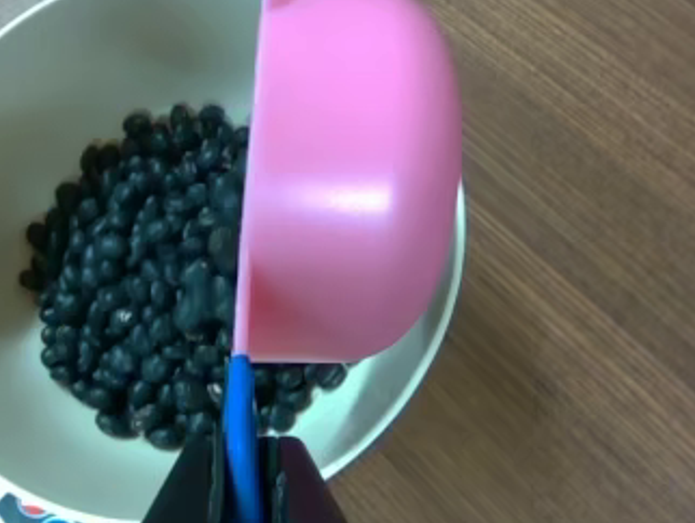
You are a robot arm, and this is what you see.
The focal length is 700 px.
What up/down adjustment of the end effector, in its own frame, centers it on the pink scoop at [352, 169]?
Move the gripper 3.7 cm up.

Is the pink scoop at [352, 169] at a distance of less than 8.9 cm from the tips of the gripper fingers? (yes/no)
Yes.

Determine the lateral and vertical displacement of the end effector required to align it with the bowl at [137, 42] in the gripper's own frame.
Move 4.0 cm left and 2.4 cm up.

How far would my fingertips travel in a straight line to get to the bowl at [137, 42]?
About 18.4 cm from the bowl at [137, 42].

